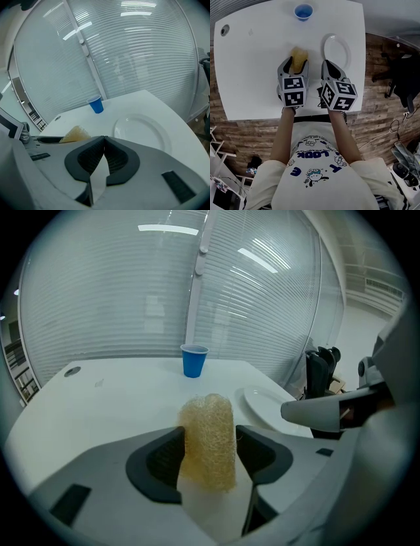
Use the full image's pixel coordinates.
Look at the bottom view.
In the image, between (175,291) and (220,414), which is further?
(175,291)

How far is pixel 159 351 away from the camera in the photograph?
0.392 m

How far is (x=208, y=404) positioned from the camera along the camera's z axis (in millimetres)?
109

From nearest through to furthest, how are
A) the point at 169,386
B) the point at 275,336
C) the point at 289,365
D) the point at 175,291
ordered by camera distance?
the point at 169,386 → the point at 175,291 → the point at 275,336 → the point at 289,365

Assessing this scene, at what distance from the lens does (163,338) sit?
1.209 feet

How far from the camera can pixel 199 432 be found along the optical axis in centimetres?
9.9

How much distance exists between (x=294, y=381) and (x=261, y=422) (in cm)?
139.4

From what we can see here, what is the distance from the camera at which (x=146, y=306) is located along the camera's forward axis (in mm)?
282

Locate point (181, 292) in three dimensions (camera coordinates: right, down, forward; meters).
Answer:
(-0.103, -0.312, 0.298)

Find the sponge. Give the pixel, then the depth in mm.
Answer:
(208,440), 94 mm

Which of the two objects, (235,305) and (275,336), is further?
(275,336)

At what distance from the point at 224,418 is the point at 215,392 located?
0.406 feet

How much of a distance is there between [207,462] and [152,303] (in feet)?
1.504

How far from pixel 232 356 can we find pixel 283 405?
0.466 m

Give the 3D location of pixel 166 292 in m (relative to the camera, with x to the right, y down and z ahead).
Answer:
(-0.155, -0.307, 0.279)

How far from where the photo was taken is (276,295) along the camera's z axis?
16.08 inches

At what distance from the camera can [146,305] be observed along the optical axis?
0.917 feet

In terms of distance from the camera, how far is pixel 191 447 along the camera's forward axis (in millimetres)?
97
